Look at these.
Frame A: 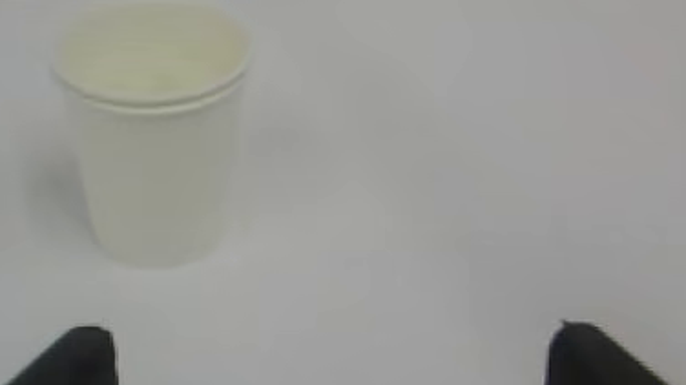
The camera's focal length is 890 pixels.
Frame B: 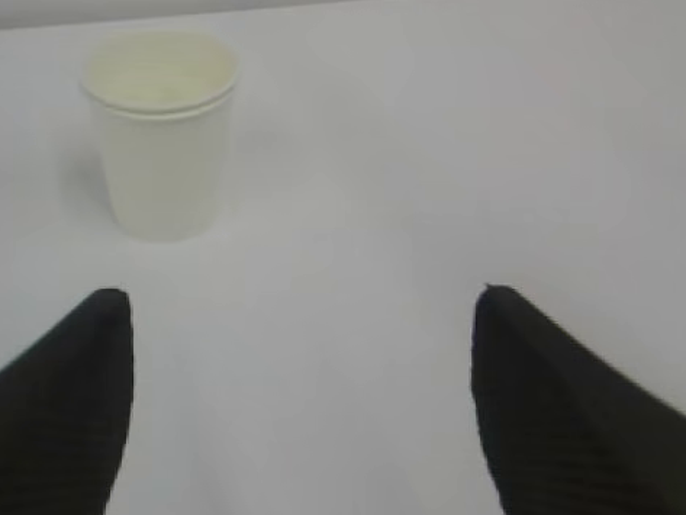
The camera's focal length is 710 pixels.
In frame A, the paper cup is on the left.
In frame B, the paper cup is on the left.
